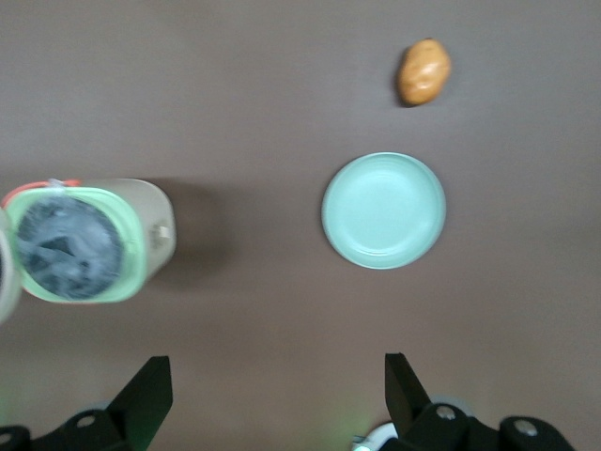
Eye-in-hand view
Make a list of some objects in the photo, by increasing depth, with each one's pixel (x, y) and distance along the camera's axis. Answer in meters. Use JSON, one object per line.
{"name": "small trash can", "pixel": [87, 241], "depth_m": 0.459}
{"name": "white round object", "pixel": [10, 287], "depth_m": 0.460}
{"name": "brown potato", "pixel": [424, 69], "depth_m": 0.520}
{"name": "white round object", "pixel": [153, 209], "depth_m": 0.543}
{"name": "turquoise plate", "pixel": [383, 210], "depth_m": 0.614}

